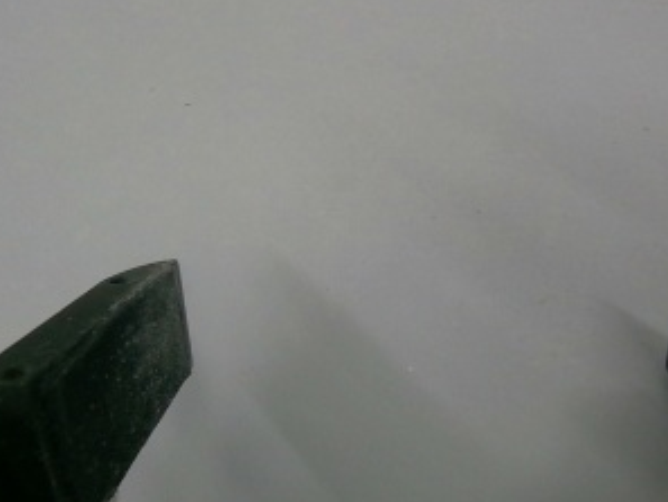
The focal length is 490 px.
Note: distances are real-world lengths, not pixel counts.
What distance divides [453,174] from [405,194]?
13 millimetres

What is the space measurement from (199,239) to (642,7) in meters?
0.143

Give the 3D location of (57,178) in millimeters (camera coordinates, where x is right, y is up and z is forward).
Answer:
(-82, 22, 156)

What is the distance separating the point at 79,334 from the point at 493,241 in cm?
8.4

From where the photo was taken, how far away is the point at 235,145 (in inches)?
5.73

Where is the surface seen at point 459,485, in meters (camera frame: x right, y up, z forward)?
(0.024, -0.045, 0.091)

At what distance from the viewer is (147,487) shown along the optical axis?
10.6 centimetres

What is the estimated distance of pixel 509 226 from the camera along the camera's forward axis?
0.113 metres

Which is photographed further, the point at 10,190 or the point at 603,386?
the point at 10,190

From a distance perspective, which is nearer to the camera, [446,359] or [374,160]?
[446,359]

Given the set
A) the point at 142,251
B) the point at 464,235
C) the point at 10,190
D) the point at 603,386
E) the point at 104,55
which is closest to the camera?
the point at 603,386

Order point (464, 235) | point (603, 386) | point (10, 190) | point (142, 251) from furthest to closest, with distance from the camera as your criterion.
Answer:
point (10, 190)
point (142, 251)
point (464, 235)
point (603, 386)

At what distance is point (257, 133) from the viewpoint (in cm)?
14.5

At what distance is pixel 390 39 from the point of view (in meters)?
0.152

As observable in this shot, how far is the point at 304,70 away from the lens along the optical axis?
153mm

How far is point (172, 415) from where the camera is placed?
11.2 centimetres

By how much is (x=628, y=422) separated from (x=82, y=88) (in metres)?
0.186

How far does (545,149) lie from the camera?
4.72 inches

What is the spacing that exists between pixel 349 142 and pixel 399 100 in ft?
0.065

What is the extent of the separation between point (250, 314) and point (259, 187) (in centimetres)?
3.6

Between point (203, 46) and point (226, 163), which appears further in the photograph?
point (203, 46)

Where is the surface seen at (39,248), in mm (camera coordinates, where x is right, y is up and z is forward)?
(-81, 1, 144)

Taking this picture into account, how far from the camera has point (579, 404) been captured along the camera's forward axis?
92mm
